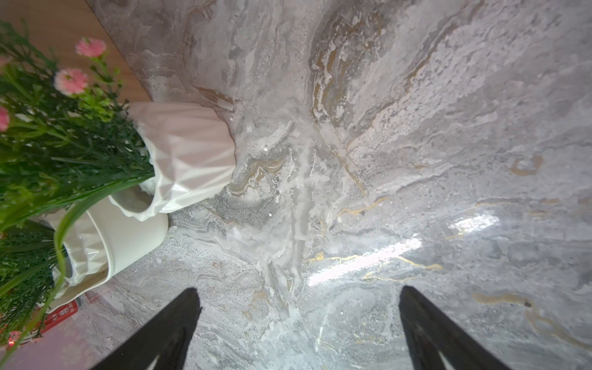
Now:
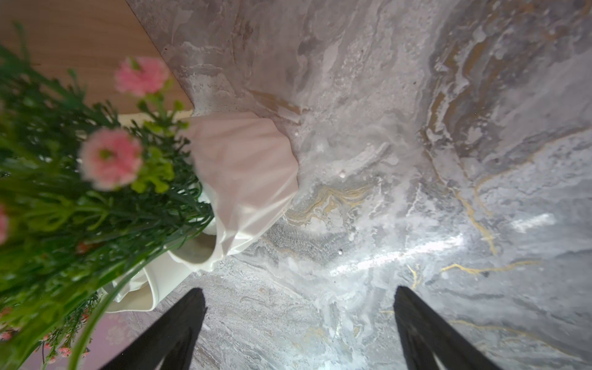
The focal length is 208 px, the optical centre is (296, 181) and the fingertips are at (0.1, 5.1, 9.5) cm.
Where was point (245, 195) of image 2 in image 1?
[181, 154]
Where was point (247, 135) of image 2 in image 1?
[187, 115]
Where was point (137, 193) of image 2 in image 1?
[90, 131]
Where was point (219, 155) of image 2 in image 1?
[160, 124]
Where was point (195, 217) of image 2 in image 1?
[138, 167]
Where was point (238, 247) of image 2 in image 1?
[178, 200]
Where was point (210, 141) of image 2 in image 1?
[154, 115]
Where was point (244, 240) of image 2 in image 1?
[183, 193]
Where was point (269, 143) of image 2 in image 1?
[207, 123]
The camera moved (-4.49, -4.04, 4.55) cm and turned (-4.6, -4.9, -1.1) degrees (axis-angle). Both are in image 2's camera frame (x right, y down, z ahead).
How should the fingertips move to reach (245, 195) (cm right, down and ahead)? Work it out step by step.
In image 1: (181, 154)
Lens distortion: small
With the camera's turn undone = (181, 154) rotated by (4.6, 4.9, 1.1) degrees = (203, 136)
Shift in y = 136 - 195 = -59 px
Pixels from centre = 136 - 181 = -45 px
Depth = (focal length · move down - pixels from centre · move ahead) / shift = (208 · (-4.04) - (-45) · 4.55) / (-59) = (-840.32 - (-204.75)) / (-59) = -635.57 / (-59) = 10.8 cm
Right of the camera = (x - centre x) · depth / focal length = (245 - 296) · 10.8 / 208 = -2.6 cm
Down from the camera = (y - centre y) · depth / focal length = (195 - 181) · 10.8 / 208 = 0.7 cm
From the fingertips = (right, down, depth) - fingertips = (-2.6, 0.7, 10.8) - (0.1, 5.1, 9.5) = (-2.7, -4.4, 1.3) cm
Would the fingertips close on that exact spot? no
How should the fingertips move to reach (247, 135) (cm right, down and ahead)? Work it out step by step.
In image 1: (187, 115)
Lens distortion: small
With the camera's turn undone = (187, 115) rotated by (4.6, 4.9, 1.1) degrees = (207, 97)
Shift in x = 207 - 247 = -40 px
Pixels from centre = 207 - 296 = -89 px
Depth = (focal length · move right - pixels from centre · move ahead) / shift = (208 · (-4.49) - (-89) · 4.55) / (-40) = (-933.92 - (-404.95)) / (-40) = -528.97 / (-40) = 13.2 cm
Right of the camera ≈ -3.1 cm
Down from the camera ≈ -2.7 cm
From the fingertips = (right, down, depth) - fingertips = (-3.1, -2.7, 13.2) - (0.1, 5.1, 9.5) = (-3.2, -7.8, 3.7) cm
Would the fingertips close on that exact spot? no
